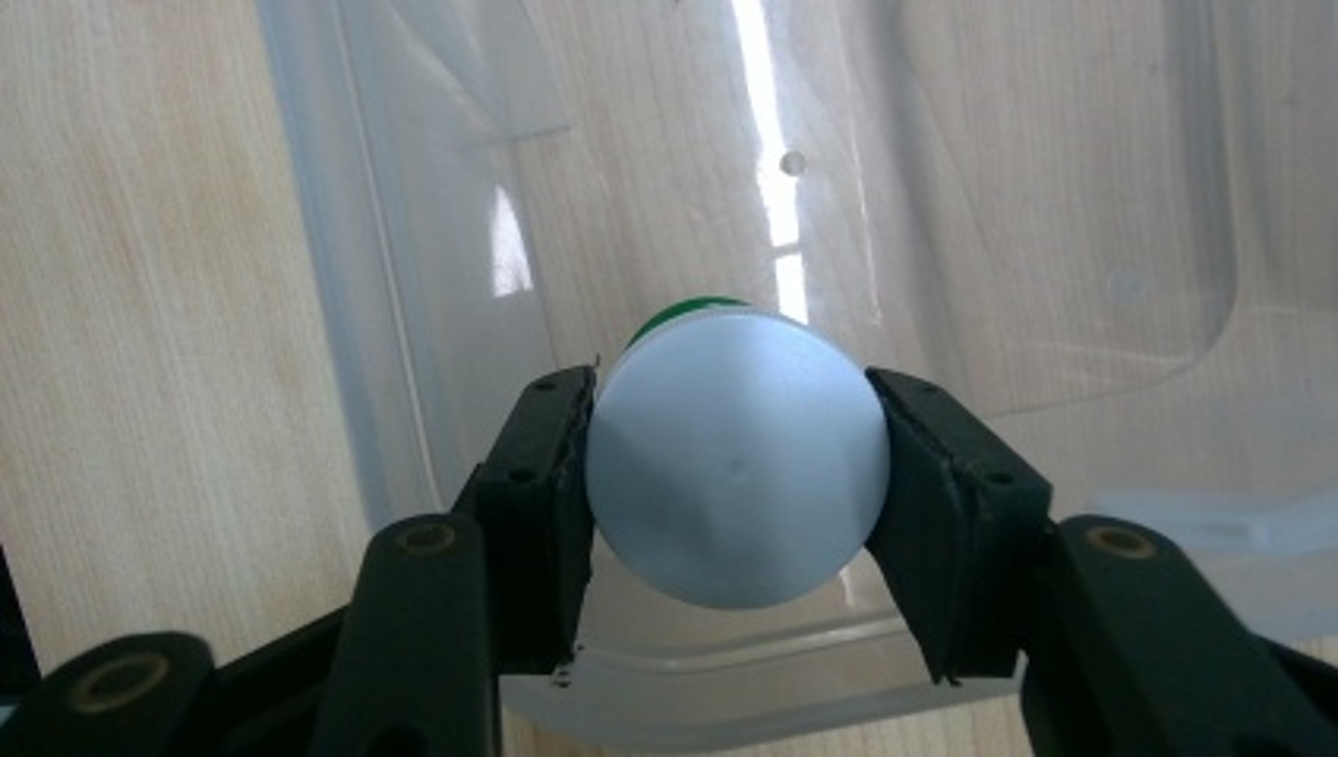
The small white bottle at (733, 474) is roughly 3.9 centimetres across.
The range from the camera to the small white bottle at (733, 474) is 8.9 centimetres.
